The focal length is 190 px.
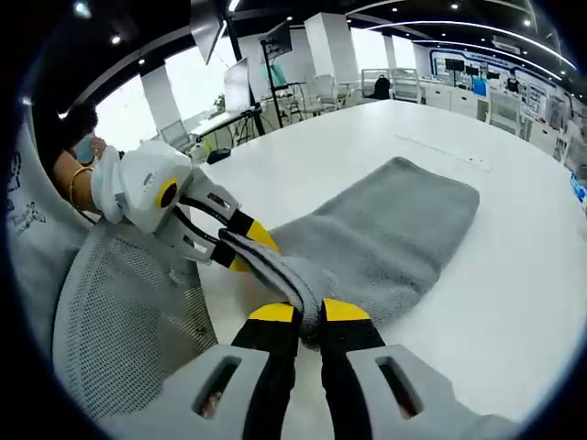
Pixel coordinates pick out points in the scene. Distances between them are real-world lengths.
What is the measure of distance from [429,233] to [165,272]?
35.2 cm

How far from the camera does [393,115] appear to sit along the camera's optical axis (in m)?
0.66

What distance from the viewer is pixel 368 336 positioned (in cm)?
6.5

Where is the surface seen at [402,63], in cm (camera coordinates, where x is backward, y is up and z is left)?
(-400.6, 458.3, -302.6)

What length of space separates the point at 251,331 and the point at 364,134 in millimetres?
585

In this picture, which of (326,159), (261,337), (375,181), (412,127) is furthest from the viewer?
(412,127)

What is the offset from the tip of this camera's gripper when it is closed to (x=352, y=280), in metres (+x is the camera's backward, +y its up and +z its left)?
(-0.058, -0.014, -0.039)

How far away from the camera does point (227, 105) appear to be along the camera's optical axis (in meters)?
0.92

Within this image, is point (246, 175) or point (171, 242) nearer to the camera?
point (171, 242)

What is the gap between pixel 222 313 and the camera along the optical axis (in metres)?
0.20

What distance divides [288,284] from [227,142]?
2.62 meters

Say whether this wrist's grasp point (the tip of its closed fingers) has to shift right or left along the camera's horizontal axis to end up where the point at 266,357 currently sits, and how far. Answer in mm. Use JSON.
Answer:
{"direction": "left", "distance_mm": 24}

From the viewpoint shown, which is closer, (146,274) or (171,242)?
(171,242)

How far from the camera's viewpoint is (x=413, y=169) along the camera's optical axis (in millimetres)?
298

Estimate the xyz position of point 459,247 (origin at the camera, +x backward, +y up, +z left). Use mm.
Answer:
(-189, -45, -203)

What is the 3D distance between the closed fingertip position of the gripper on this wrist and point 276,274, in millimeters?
33

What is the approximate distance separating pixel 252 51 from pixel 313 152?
5.05 metres

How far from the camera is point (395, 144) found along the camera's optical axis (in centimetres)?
44.4

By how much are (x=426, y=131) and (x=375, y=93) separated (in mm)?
2418

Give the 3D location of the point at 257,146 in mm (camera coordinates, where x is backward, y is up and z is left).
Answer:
(-650, 240, 163)

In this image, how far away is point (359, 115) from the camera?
2.399 ft

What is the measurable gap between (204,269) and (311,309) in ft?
0.75

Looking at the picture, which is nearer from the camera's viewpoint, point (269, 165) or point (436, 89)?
point (269, 165)

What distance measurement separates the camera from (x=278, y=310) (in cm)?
9.0

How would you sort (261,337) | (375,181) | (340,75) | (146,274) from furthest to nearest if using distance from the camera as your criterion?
(340,75), (375,181), (146,274), (261,337)

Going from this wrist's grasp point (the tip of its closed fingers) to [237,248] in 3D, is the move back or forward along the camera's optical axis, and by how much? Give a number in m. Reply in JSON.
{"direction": "forward", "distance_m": 0.055}

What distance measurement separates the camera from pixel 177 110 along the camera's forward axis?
3.39 meters
